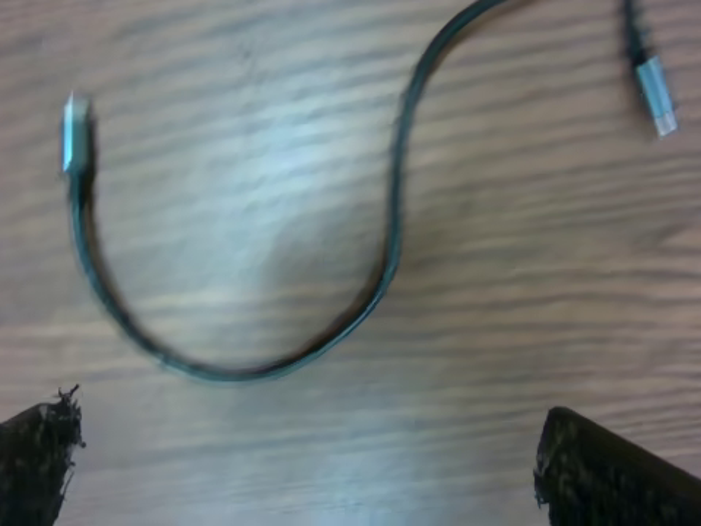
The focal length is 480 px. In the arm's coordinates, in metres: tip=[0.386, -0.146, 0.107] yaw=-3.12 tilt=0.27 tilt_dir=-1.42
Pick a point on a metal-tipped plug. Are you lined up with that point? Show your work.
Metal-tipped plug: at (652, 78)
Spot straight below the gripper: (322, 299)
Error right in the image ≈ 0.126 m
Error up in the image ≈ 0.090 m
Image right, in the arm's axes = (cos(yaw), sin(yaw)) = (cos(-3.12), sin(-3.12)) = (-1.000, -0.022)
Image up, in the arm's axes = (-sin(yaw), cos(yaw)) = (0.022, -1.000)
Move = error right · image right + error up · image up = 0.126 · (-1.000, -0.022) + 0.090 · (0.022, -1.000) = (-0.124, -0.093) m
Goal = tip + move = (0.386, -0.146) + (-0.124, -0.093) = (0.262, -0.239) m
Length of the move = √((-0.124)² + (-0.093)²) = 0.155 m
Lined up (within 0.02 m)? 0.155 ≥ 0.02, so no
